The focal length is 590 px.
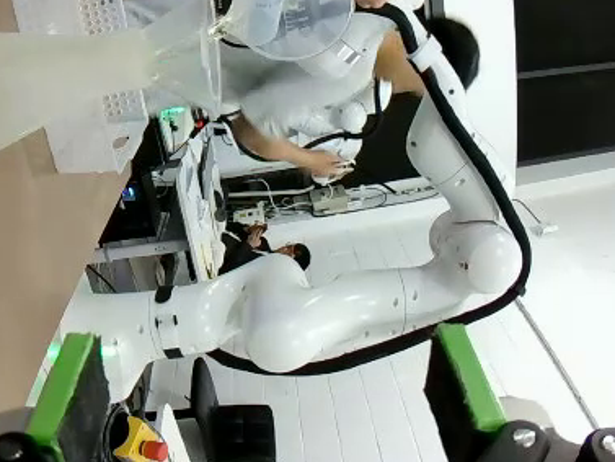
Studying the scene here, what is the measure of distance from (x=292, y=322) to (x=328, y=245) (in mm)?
4053

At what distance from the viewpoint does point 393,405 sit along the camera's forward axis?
10.681ft

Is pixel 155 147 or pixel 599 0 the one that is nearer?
pixel 155 147

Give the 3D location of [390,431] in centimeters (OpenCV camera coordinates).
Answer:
(46.0, 109.7, 308.2)

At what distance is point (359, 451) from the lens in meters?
2.998

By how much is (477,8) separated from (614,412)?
3.169 m

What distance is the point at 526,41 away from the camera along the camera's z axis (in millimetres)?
4576

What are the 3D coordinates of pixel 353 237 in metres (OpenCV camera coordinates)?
(0.384, 0.057, 4.939)

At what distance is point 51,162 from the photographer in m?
0.608

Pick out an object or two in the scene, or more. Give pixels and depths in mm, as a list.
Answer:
- flask [28, 85]: 383 mm

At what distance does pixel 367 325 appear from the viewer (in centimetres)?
87.9

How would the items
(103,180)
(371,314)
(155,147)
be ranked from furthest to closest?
(155,147) → (371,314) → (103,180)

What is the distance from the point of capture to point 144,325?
86.1cm

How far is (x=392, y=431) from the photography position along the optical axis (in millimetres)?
3079

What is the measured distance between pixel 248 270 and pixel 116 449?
409 millimetres

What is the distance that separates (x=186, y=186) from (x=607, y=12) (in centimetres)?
430.2

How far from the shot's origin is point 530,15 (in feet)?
14.617
